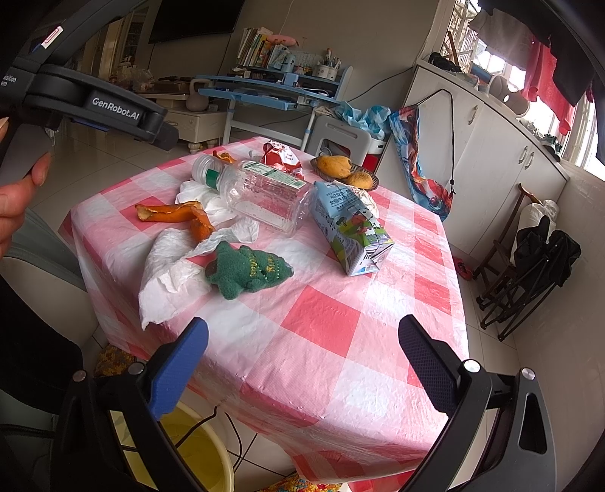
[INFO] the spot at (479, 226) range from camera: 1089 millimeters
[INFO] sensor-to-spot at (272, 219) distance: 259 millimeters
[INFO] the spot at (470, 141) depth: 882 millimeters
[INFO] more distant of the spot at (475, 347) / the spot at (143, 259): the spot at (475, 347)
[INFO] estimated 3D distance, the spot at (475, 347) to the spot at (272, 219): 1064 millimeters
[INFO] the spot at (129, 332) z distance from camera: 269 millimeters
